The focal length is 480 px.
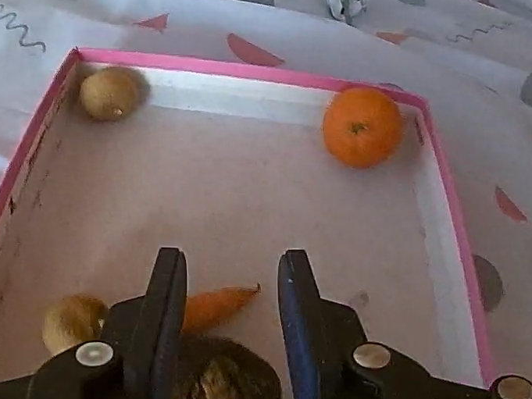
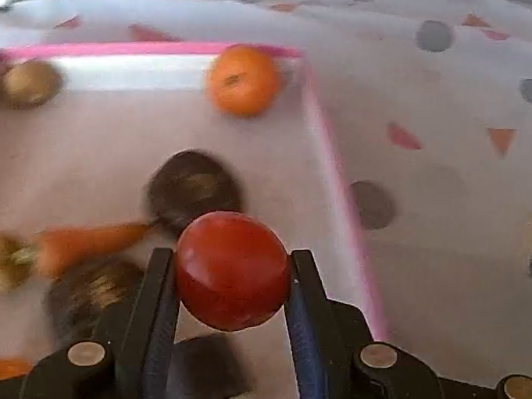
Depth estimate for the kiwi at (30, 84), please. About 25.8 cm
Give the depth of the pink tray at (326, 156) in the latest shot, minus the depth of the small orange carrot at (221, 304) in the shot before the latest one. 5.6 cm
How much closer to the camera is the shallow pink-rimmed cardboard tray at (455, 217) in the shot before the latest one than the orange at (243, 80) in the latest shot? 6.2 cm
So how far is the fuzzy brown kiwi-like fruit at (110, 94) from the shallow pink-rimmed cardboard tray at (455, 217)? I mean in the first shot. About 16.8 cm
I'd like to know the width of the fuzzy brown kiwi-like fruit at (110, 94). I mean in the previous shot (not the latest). About 3.0 cm
